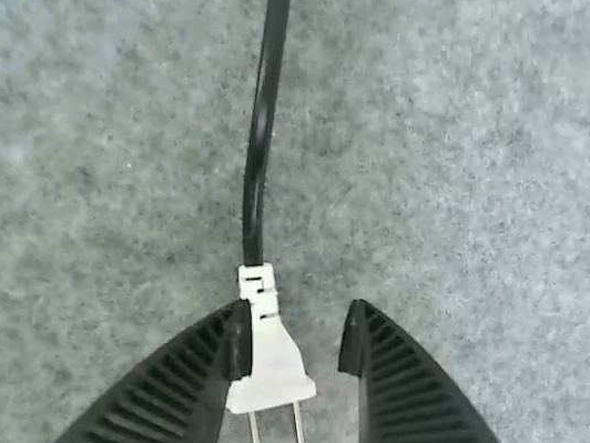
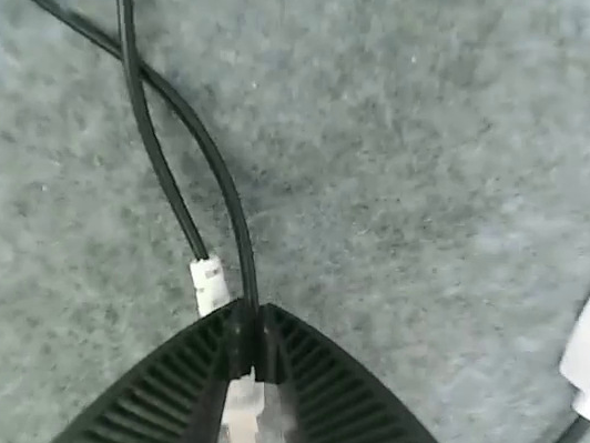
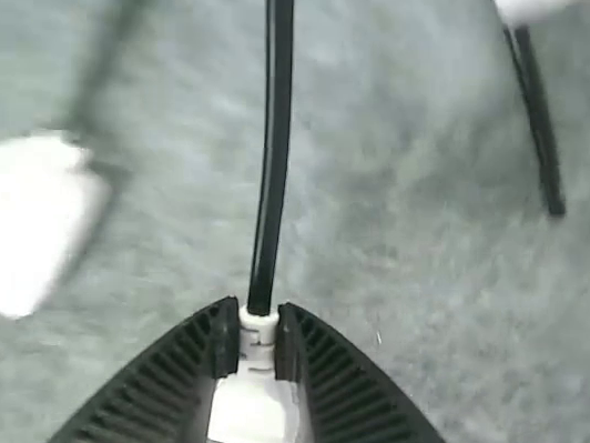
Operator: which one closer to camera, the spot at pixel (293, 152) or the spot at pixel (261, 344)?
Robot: the spot at pixel (261, 344)
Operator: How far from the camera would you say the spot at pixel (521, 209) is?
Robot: approximately 0.163 m
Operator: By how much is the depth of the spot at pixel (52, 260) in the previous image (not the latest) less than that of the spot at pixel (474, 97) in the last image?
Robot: 0.023 m
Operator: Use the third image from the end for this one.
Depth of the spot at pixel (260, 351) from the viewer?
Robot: approximately 0.132 m
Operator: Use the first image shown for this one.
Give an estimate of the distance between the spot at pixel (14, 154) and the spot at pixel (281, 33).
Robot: approximately 0.077 m
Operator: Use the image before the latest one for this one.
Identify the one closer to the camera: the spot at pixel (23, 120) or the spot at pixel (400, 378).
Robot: the spot at pixel (23, 120)
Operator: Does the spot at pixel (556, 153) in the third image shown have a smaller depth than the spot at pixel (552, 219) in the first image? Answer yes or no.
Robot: yes
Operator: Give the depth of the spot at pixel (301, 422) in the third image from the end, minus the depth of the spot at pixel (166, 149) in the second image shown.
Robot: 0.023 m
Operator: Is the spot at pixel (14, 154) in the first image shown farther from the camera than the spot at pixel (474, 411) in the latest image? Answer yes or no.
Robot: no
